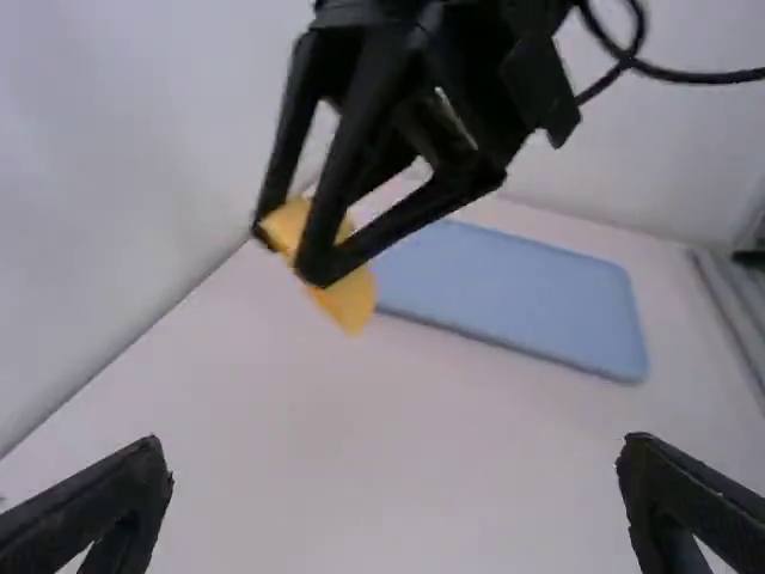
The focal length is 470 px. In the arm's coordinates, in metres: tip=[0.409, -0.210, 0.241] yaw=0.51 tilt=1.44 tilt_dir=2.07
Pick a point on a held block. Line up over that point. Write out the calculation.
Held block: pixel (348, 288)
Going straight down, the gripper lands: below the image
Error right in the image ≈ -0.017 m
Error up in the image ≈ 0.091 m
Image right, in the arm's axes = (cos(yaw), sin(yaw)) = (cos(0.51), sin(0.51)) = (0.873, 0.488)
Image up, in the arm's axes = (-sin(yaw), cos(yaw)) = (-0.488, 0.873)
Move = error right × image right + error up × image up = -0.017 × (0.873, 0.488) + 0.091 × (-0.488, 0.873) = (-0.059, 0.071) m
Target = tip + move = (0.409, -0.210) + (-0.059, 0.071) = (0.350, -0.139) m
Length of the move = √((-0.059)² + 0.071²) = 0.092 m
Lined up before the move (within 0.02 m)? 0.092 ≥ 0.02, so no
